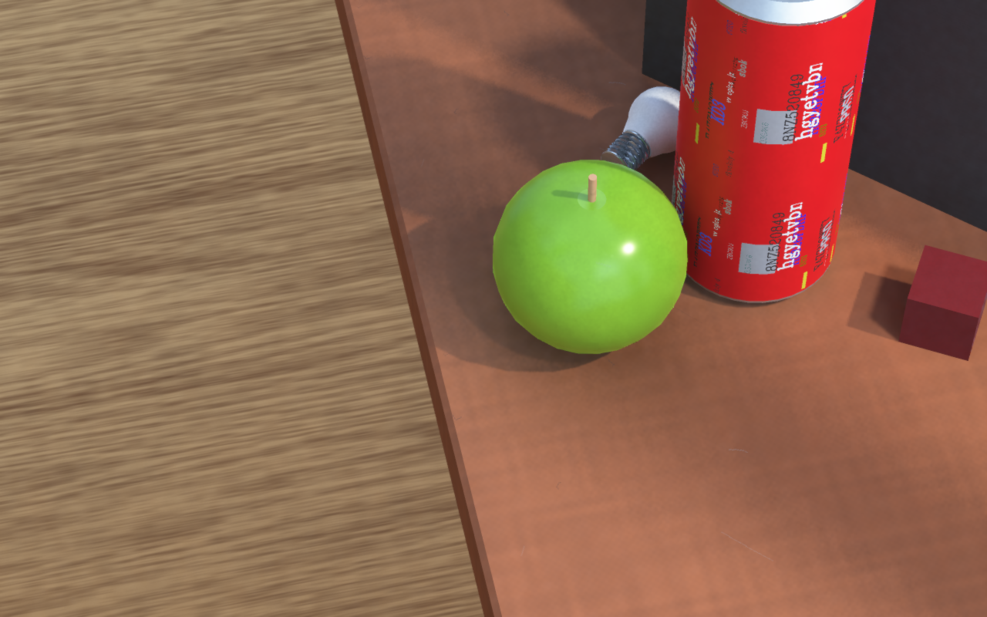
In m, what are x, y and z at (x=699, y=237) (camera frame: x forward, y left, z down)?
(0.762, -0.064, -0.022)

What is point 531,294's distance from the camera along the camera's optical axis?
0.736m

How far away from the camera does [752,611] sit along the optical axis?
713mm

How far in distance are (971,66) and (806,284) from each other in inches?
3.36

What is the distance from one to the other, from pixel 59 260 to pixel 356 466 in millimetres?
281

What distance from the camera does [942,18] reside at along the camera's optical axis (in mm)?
741

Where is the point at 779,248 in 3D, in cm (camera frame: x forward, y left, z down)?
(75.4, -8.7, -1.8)

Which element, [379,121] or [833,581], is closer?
[833,581]

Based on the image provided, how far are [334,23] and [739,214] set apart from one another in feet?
3.919

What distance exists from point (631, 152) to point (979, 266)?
118mm

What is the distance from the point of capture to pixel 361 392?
1.694 m

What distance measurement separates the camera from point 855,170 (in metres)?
0.813

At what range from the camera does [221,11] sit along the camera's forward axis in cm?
191.4

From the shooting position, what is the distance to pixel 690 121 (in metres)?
0.730

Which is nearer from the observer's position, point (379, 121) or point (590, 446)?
point (590, 446)

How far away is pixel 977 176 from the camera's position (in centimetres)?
78.1
